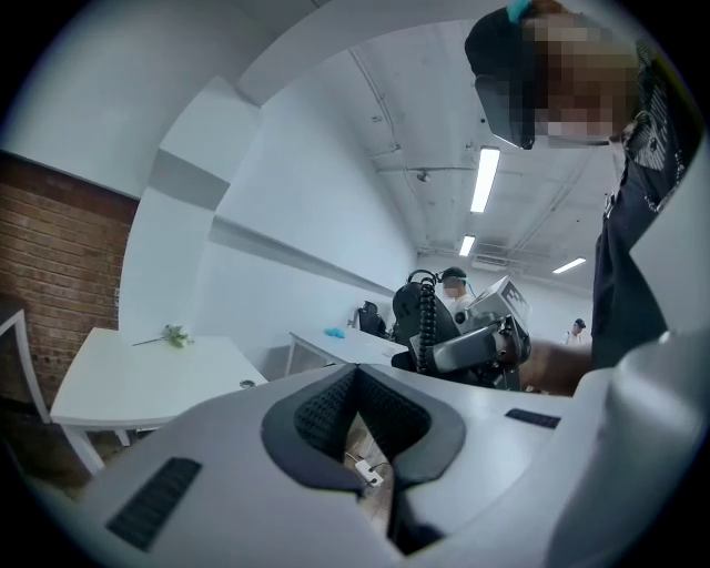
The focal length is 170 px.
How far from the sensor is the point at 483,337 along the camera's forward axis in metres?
0.14

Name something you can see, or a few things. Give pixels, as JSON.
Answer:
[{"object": "white table", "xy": [138, 375]}, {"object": "small flower sprig", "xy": [171, 332]}]

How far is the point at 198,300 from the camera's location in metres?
0.63

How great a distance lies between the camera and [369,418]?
0.09 metres

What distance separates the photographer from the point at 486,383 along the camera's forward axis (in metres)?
0.15

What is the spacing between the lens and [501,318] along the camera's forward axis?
0.17 meters

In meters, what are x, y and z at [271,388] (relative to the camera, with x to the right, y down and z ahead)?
(-0.040, 0.051, 0.069)

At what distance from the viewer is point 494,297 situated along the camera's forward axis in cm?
18.6

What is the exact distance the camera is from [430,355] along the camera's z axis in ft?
0.47

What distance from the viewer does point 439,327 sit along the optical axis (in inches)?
7.52
